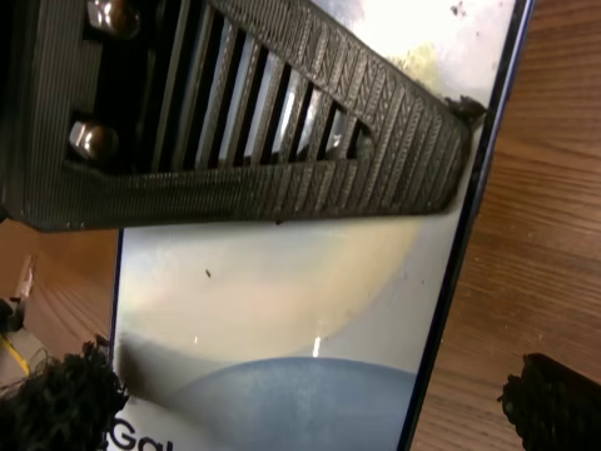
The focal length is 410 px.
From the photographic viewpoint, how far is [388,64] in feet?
0.207

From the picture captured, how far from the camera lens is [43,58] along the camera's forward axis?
0.068m

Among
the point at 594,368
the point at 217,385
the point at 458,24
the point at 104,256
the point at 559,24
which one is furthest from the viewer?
the point at 104,256

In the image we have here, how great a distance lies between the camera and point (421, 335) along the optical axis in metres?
0.076

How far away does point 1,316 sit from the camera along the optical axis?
2.954 meters

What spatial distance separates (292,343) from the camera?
0.280 ft

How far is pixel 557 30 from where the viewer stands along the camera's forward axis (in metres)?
0.273

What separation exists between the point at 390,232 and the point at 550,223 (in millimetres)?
246

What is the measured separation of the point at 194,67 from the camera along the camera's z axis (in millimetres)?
71

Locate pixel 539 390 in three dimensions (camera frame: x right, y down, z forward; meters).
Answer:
(0.052, 0.036, 0.085)

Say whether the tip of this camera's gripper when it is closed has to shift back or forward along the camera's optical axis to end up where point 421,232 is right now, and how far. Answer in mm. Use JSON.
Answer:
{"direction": "back", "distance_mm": 23}

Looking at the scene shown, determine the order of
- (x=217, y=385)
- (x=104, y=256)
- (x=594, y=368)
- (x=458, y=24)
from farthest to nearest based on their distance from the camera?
(x=104, y=256)
(x=594, y=368)
(x=217, y=385)
(x=458, y=24)

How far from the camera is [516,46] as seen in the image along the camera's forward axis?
6.2 centimetres

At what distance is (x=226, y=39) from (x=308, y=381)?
0.067 m

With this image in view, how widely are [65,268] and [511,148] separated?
0.678 metres

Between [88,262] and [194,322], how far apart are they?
2.044 ft

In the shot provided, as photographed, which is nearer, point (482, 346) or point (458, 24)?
point (458, 24)

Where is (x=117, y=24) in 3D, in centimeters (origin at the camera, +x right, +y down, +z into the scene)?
(-3.0, -3.3, 6.9)

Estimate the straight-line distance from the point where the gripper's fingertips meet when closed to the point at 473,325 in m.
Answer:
0.234

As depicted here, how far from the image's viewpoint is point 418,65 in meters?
0.067

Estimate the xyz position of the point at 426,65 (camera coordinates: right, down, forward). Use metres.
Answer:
(0.021, -0.027, 0.066)

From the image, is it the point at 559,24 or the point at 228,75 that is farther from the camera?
the point at 559,24

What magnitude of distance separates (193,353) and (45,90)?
0.060 m

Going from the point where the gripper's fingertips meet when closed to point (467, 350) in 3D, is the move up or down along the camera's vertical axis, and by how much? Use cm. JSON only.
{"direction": "down", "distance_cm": 5.8}

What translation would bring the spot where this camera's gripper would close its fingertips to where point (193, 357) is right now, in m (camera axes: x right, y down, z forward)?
(-0.030, -0.004, 0.000)

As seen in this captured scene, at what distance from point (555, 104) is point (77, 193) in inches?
11.91
